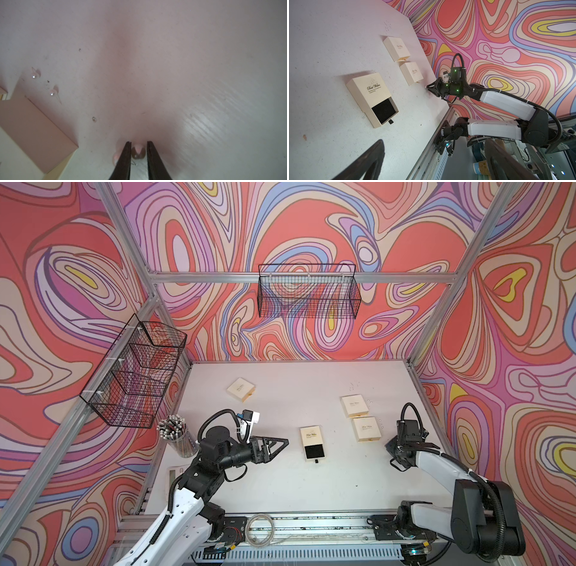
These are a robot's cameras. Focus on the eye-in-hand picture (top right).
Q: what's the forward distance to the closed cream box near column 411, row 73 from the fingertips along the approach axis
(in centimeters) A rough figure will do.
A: Approx. 37 centimetres.
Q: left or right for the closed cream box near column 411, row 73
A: Looks like left.
